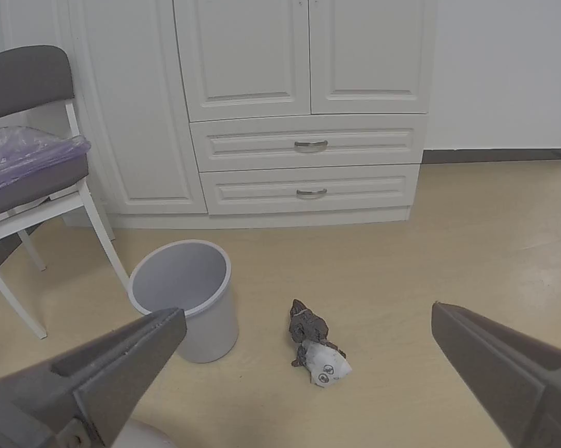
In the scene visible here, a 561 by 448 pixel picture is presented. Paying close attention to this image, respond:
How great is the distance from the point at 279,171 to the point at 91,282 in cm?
78.7

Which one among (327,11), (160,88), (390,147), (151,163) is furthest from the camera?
(151,163)

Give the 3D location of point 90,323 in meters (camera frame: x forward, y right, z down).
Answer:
(0.726, -0.583, 0.323)

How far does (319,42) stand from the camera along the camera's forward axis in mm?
652

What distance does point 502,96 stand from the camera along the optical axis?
3.753 ft

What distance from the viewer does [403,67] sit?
67.4 cm

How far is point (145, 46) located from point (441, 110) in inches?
57.34

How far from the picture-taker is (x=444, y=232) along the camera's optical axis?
0.95 metres

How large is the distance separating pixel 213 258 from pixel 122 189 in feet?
2.00

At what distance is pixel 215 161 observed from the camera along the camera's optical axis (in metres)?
0.90

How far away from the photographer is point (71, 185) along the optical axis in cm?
55.3

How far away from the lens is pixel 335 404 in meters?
0.54

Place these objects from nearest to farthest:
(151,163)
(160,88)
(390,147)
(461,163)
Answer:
(160,88) → (390,147) → (151,163) → (461,163)

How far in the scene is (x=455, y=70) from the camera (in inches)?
43.28

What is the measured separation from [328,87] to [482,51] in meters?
1.10

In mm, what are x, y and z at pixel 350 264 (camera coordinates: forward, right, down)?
(879, 232, 138)

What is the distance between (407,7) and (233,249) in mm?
985

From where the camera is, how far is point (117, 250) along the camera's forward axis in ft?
3.30

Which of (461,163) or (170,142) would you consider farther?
(461,163)

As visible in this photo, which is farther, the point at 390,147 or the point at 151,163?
the point at 151,163

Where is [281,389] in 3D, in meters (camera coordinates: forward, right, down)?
(0.580, -0.004, 0.382)

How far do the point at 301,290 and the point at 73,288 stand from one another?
2.627 ft

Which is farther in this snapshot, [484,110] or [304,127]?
[484,110]
